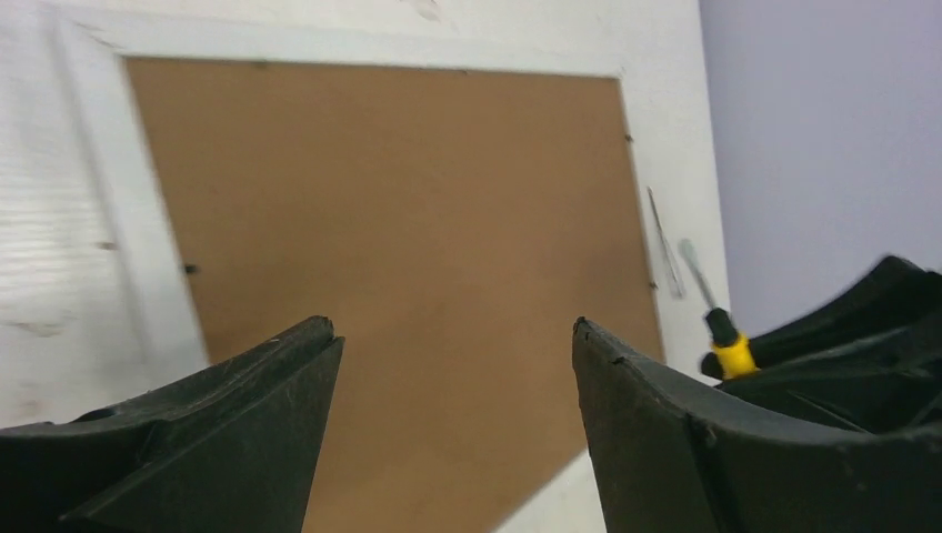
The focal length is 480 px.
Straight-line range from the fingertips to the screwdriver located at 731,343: 0.191 metres.
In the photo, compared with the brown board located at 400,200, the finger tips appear lower.
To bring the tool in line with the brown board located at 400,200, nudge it left.
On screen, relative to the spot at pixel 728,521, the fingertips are higher.
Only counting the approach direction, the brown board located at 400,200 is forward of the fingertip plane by 0.134 metres.
